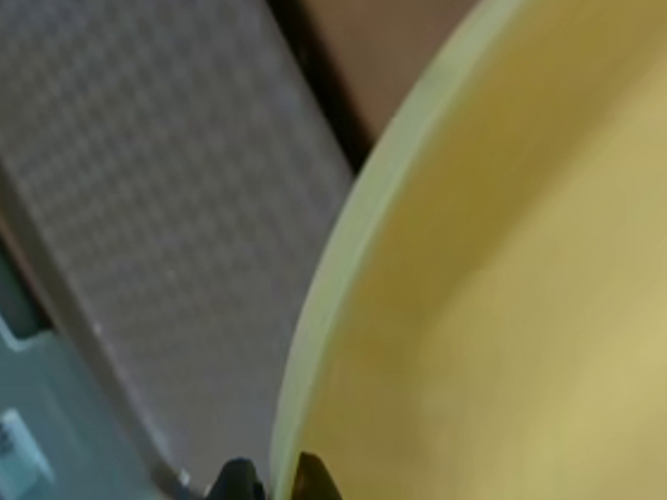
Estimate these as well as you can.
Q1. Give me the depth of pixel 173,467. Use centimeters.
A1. 54.0 cm

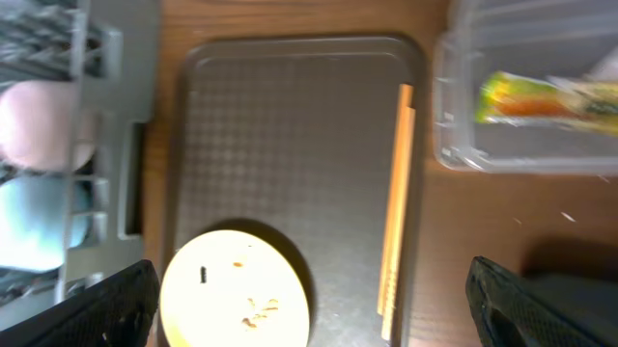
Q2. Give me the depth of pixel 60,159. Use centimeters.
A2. 35.6 cm

